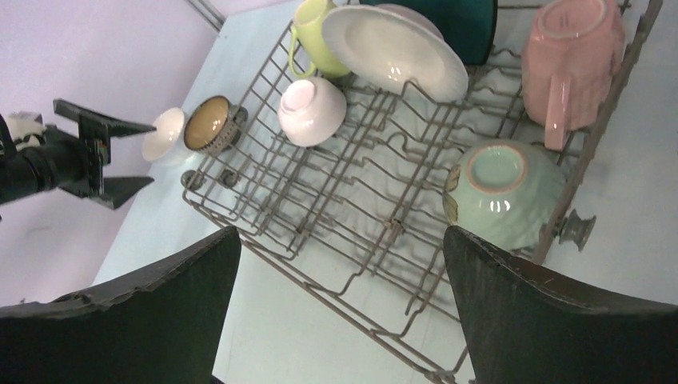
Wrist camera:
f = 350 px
Query: What would you say the width of the white bowl near (312,110) is?
Result: 0.100 m
Query: Nearer to camera: the dish rack, or the pink cup?
Result: the pink cup
Query: What depth would a depth sensor at the camera report for the pale green bowl near (504,184)?
Result: 0.304 m
